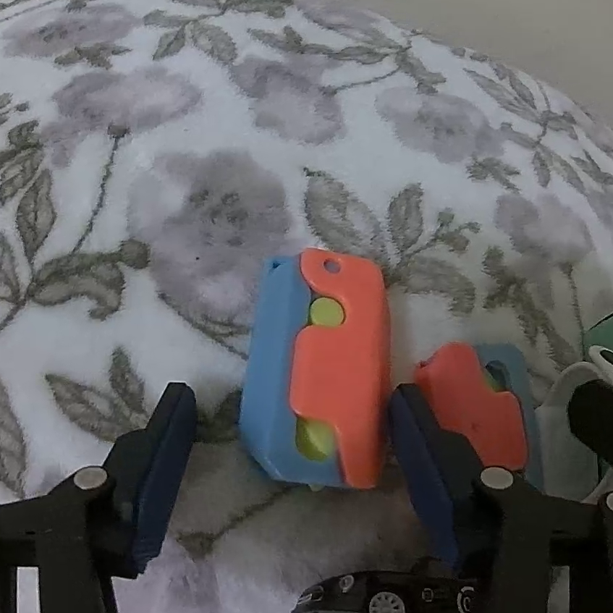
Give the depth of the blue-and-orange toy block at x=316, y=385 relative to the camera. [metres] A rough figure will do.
approx. 0.12 m

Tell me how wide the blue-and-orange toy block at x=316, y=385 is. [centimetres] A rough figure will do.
approx. 4 cm

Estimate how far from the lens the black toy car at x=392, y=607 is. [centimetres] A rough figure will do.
approx. 8 cm

